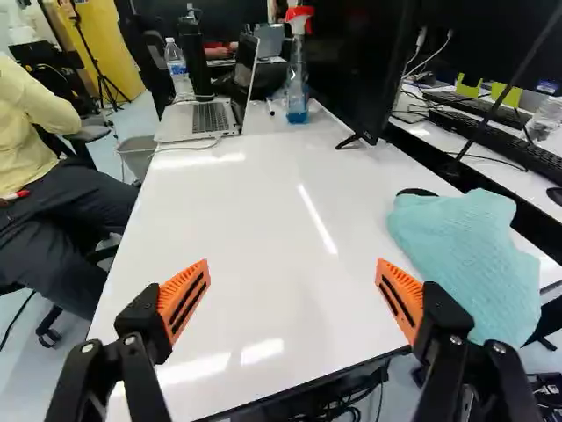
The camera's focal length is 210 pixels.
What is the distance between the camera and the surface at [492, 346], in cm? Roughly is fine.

10cm

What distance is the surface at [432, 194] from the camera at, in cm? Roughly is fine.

39cm

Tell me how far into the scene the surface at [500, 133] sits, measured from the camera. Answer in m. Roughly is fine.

0.55m

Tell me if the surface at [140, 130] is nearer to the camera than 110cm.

no

